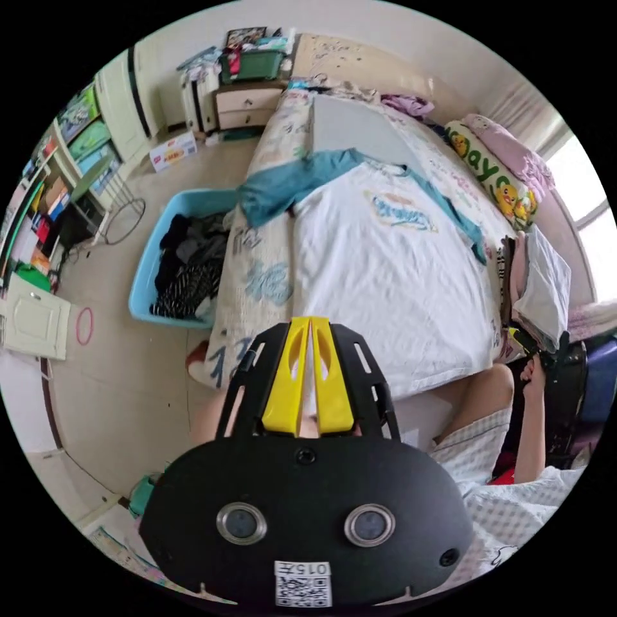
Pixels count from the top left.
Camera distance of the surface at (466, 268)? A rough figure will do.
39 cm
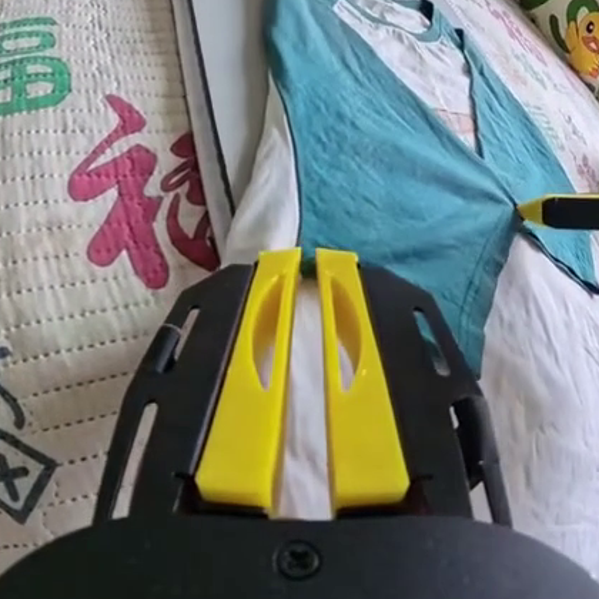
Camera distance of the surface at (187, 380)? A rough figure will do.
8 cm
